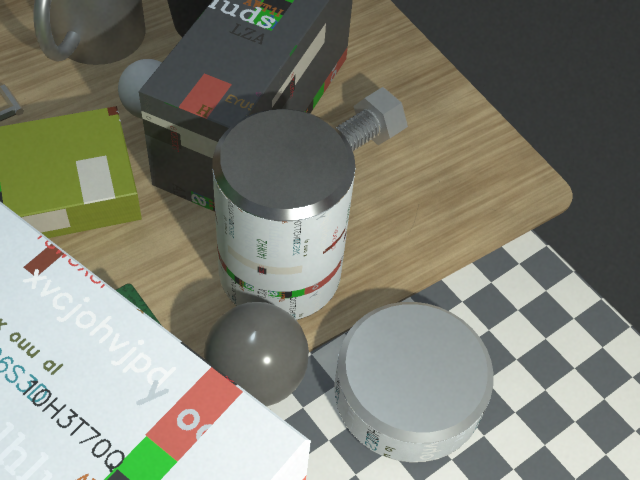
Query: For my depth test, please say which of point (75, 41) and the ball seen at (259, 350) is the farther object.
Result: point (75, 41)
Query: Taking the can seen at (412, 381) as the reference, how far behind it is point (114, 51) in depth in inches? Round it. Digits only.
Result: 6
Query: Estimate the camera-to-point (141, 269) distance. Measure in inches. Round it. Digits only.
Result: 23
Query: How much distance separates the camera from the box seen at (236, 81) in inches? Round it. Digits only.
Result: 22
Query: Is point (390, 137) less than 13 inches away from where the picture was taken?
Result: No
